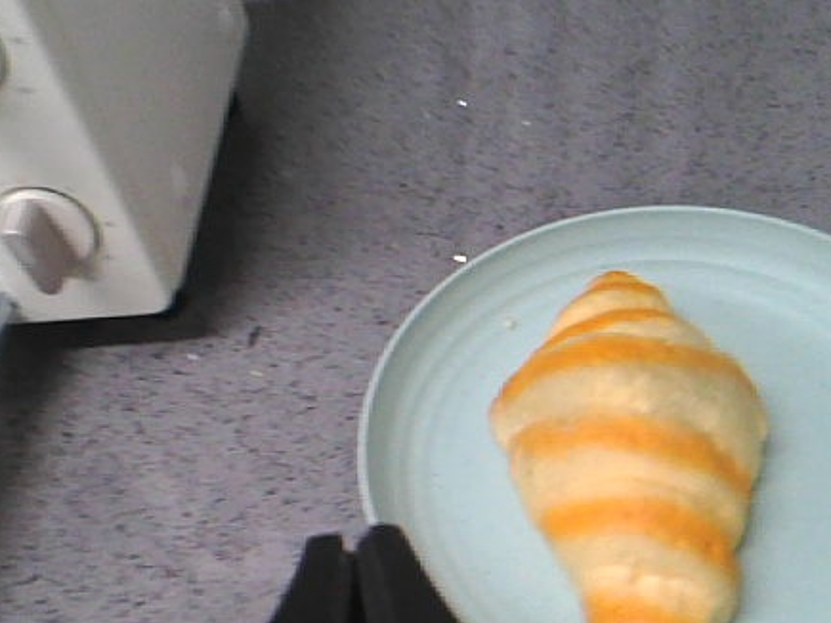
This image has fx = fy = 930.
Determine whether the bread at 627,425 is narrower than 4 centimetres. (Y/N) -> N
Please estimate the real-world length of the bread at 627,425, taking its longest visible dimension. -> roughly 11.2 centimetres
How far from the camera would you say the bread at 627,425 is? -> roughly 27.6 centimetres
